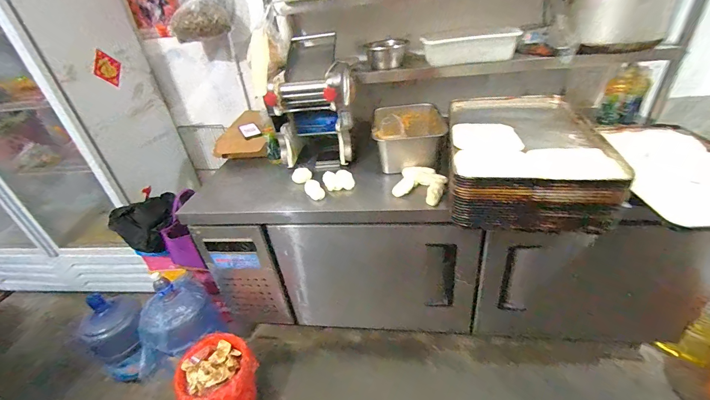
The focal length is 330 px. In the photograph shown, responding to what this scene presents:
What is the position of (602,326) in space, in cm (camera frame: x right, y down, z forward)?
(100.1, 51.3, 132.0)

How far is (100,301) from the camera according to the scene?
4.422 feet

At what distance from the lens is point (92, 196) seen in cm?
213.0

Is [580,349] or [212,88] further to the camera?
[212,88]

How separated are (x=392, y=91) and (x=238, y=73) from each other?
32.81 inches

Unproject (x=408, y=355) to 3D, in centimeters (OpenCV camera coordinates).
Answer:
(22.9, 66.8, 140.1)

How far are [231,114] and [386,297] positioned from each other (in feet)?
4.447

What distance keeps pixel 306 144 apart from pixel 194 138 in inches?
37.92

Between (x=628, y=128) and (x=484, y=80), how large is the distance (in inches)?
23.98

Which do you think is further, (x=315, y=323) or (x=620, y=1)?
(x=315, y=323)

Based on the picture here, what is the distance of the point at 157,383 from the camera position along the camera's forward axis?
1466 millimetres

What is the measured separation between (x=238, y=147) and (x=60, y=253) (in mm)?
1265

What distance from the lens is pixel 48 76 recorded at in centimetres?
131.4

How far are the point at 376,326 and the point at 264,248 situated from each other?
64.1 cm

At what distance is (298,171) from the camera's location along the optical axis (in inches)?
49.87

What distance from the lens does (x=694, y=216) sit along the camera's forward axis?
33.10 inches

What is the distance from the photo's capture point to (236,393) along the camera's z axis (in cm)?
121.0

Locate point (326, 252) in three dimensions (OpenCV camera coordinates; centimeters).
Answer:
(-13.2, 24.1, 148.9)

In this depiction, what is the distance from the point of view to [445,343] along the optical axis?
139.6 cm

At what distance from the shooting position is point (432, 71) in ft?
4.511

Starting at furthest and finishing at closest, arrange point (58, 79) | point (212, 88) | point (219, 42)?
point (212, 88) → point (219, 42) → point (58, 79)

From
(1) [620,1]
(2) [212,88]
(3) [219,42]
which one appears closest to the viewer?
(1) [620,1]
